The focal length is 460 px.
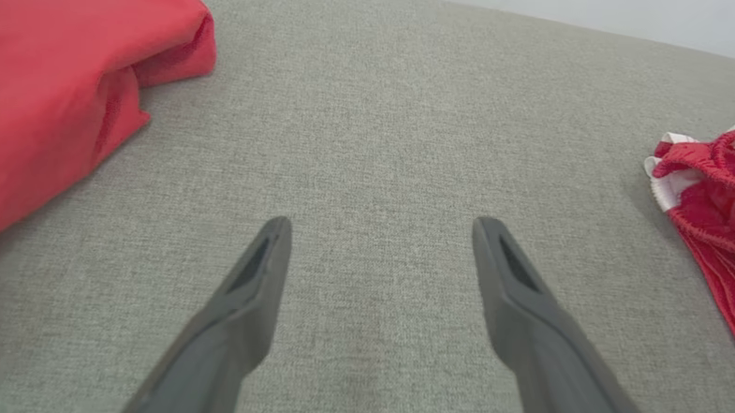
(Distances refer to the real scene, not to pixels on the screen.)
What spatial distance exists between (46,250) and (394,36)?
0.783 ft

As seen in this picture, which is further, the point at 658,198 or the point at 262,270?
the point at 658,198

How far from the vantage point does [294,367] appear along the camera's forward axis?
0.17 m

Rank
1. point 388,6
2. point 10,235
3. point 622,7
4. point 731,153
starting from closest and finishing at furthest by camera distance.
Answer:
point 10,235, point 731,153, point 388,6, point 622,7

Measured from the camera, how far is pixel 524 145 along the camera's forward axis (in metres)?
0.26

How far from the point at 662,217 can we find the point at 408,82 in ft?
0.52

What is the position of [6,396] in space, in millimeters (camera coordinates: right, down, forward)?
(-118, 62, 150)

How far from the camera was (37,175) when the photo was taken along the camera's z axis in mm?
165

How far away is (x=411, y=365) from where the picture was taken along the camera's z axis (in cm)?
17.4

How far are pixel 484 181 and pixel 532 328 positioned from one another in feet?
0.54

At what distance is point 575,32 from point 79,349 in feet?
1.35

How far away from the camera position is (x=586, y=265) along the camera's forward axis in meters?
0.21

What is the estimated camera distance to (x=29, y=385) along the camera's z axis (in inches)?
6.01

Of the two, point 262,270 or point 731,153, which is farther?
point 731,153

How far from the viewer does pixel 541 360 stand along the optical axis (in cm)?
7.0

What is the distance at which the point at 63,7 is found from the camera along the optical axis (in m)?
0.22

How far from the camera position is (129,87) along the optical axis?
200 mm

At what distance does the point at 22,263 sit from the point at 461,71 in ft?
0.83

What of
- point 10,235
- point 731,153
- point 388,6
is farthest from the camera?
point 388,6

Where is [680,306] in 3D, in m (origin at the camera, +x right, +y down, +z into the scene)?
(0.144, 0.046, 0.208)

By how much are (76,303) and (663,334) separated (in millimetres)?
238

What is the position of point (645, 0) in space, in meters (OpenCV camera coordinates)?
(0.353, -0.262, 0.555)

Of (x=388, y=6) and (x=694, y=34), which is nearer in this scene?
(x=388, y=6)
